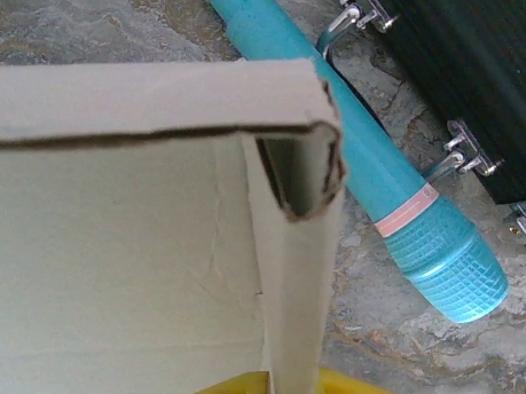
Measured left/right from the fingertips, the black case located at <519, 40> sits 111 mm right.
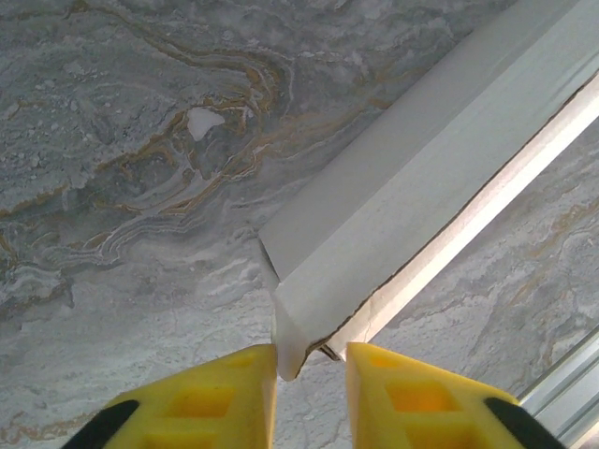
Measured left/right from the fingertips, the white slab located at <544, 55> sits 75 mm right.
